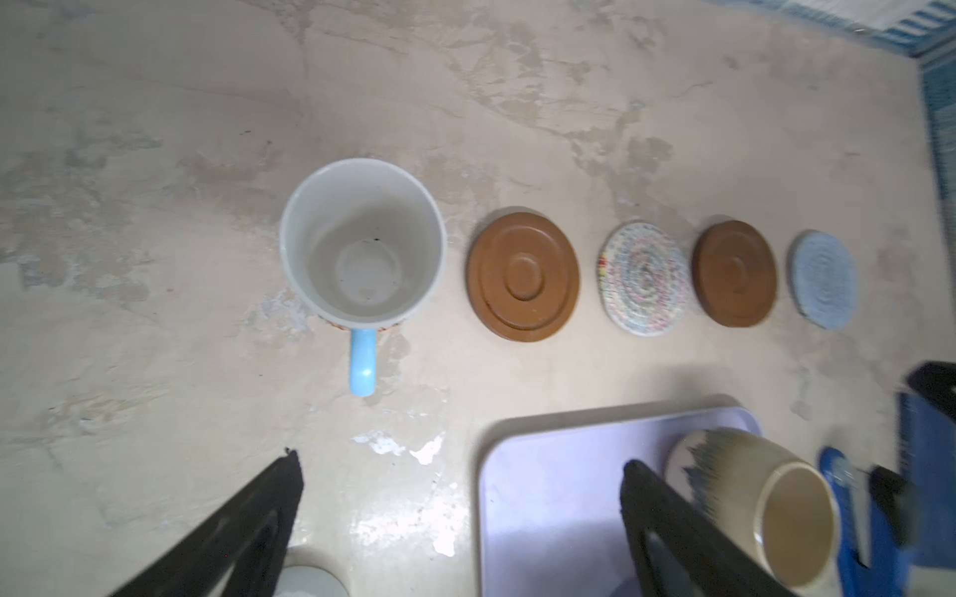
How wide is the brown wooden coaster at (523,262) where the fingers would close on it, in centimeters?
10.6
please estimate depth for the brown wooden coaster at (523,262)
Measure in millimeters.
299
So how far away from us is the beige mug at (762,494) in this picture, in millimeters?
230
